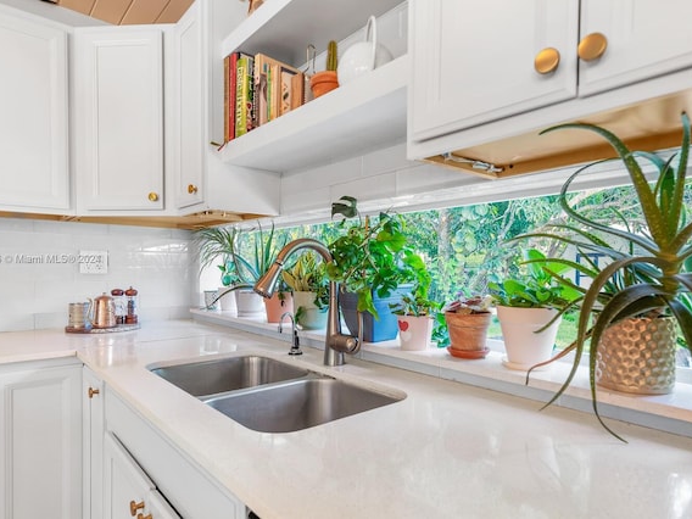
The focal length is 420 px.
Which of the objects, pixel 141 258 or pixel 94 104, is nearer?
pixel 94 104

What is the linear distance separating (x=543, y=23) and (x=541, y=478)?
72 centimetres

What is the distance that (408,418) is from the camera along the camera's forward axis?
2.93ft

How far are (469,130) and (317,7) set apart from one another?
2.99 feet

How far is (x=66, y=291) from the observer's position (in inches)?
86.7

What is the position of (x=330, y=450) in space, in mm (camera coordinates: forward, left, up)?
(731, 27, -328)

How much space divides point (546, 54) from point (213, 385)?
1402 mm

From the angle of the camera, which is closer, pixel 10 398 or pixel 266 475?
pixel 266 475

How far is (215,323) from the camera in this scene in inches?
90.5

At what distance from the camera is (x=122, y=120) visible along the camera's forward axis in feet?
6.47

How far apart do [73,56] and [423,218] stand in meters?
1.78

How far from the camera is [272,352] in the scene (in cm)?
155

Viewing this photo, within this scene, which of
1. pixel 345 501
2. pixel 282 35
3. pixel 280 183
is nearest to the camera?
pixel 345 501

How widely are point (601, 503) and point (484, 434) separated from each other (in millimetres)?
252

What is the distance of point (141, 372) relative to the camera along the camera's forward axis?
49.8 inches

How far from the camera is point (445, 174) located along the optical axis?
126 cm

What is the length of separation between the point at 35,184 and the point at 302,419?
1601 millimetres

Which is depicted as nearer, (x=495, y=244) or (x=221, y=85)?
(x=495, y=244)

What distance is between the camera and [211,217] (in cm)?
205

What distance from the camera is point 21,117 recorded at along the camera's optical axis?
71.4 inches

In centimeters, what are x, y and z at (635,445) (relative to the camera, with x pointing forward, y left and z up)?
(76, -51, -33)

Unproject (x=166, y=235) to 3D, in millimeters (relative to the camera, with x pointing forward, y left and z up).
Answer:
(2524, 1081, 143)

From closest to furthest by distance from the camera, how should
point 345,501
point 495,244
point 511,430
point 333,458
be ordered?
1. point 345,501
2. point 333,458
3. point 511,430
4. point 495,244
